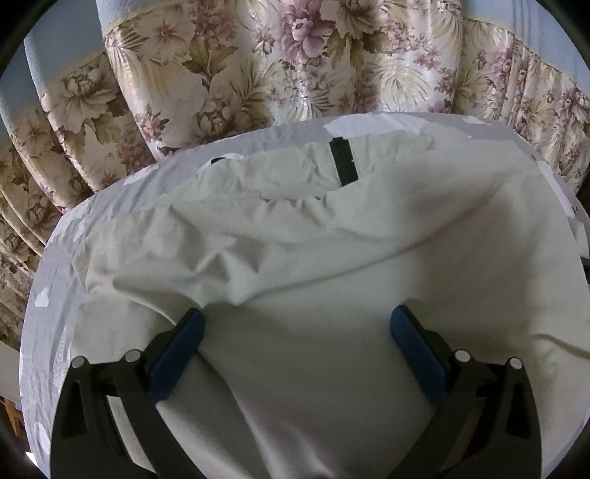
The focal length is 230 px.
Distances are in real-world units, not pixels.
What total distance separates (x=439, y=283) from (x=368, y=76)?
435mm

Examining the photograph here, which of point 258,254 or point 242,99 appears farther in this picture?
point 242,99

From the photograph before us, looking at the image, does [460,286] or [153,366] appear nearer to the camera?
[153,366]

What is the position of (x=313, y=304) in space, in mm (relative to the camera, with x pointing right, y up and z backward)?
(10, -33, -117)

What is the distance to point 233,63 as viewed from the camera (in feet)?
0.944

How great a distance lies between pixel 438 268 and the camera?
114 mm

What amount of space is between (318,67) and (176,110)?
22.5 cm

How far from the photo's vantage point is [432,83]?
292mm

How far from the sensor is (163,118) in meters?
0.251

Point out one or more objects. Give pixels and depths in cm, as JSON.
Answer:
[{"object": "cream garment", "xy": [332, 258], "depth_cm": 12.4}]

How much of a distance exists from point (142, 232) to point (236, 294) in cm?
10.1

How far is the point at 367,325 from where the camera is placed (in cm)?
10.6

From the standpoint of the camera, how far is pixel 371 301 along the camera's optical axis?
0.112m

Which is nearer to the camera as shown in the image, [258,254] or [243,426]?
[243,426]

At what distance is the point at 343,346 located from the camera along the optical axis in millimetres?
102

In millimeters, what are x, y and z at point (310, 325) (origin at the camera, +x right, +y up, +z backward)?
(8, -43, -111)

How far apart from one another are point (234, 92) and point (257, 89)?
0.044 metres

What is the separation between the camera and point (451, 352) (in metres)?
0.065
